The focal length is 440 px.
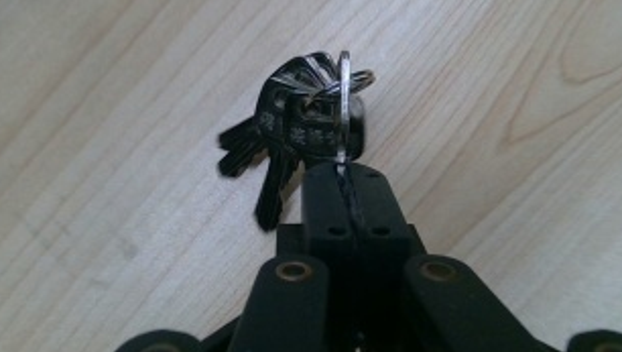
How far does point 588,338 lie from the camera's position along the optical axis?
0.060 metres

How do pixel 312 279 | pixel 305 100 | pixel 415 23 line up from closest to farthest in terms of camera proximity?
pixel 312 279 < pixel 305 100 < pixel 415 23

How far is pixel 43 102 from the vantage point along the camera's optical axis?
0.506 feet

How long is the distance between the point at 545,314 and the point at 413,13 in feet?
0.358

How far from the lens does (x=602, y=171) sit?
5.81 inches

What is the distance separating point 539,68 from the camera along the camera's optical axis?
150mm

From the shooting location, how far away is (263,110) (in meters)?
0.139

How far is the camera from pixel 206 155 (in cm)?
15.2

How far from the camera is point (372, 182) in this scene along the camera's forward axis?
0.101 m

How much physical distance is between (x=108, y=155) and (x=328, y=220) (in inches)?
3.99

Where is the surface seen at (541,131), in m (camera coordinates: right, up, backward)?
(0.077, 0.015, -0.149)

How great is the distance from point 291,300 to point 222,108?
0.327 ft

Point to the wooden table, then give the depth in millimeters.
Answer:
(70, 84), 154 millimeters

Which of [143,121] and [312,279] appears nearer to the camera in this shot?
[312,279]

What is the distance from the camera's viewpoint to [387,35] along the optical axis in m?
0.152

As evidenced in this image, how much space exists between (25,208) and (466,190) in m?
0.154

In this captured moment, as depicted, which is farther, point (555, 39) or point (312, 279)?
point (555, 39)

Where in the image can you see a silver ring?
(342, 108)

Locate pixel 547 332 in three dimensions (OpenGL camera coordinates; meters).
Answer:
(0.077, -0.051, -0.145)
